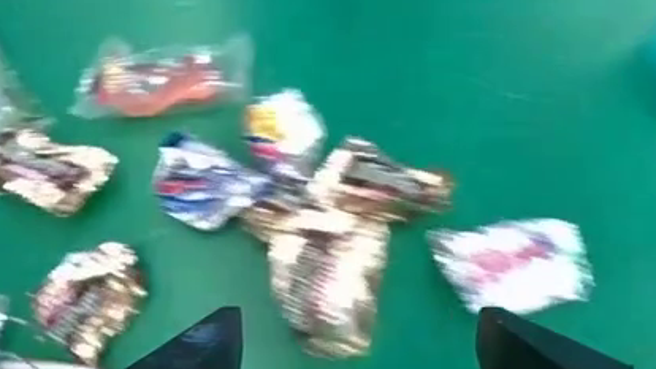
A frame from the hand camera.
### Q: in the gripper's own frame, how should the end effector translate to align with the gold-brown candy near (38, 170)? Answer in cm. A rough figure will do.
Left by 12 centimeters, up by 2 centimeters.

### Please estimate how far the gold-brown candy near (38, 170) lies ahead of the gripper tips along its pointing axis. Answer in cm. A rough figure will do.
Roughly 9 centimeters.

